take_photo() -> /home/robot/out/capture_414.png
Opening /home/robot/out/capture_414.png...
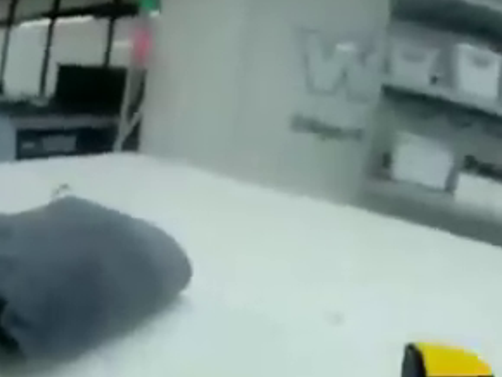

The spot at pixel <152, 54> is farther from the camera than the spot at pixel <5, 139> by 2.7 feet.
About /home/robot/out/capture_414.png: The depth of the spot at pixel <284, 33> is 8.2 feet.
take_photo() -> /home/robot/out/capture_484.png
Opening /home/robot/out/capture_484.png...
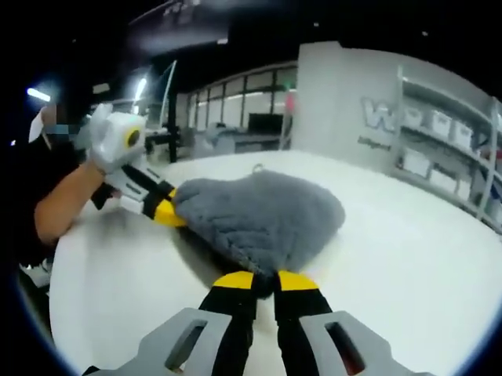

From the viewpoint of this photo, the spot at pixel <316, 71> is 6.8 feet away.
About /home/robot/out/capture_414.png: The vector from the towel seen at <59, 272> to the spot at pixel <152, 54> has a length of 9.0 feet.
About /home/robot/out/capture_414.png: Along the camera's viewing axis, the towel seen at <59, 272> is 0.7 feet out.
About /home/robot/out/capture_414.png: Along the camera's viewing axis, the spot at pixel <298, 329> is 1.1 feet out.
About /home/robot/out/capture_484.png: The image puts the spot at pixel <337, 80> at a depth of 6.4 feet.
